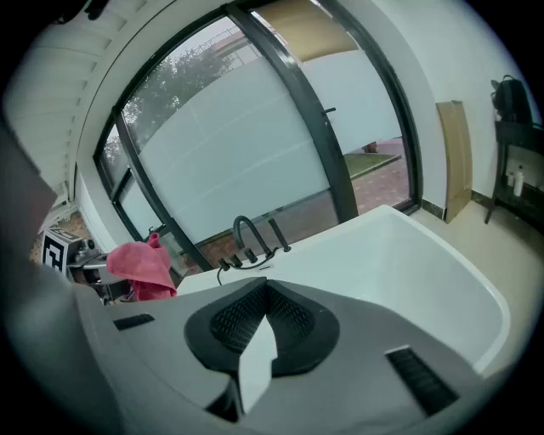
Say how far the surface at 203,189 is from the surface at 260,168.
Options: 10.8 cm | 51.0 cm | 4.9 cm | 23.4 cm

51.0 cm

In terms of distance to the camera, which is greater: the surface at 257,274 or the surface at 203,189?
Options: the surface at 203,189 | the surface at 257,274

the surface at 203,189

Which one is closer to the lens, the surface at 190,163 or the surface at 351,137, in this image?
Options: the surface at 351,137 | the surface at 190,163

the surface at 351,137

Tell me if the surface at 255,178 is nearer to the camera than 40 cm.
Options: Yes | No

No

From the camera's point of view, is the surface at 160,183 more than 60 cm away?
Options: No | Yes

Yes

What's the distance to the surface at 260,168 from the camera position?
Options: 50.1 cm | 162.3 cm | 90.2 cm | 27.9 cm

90.2 cm

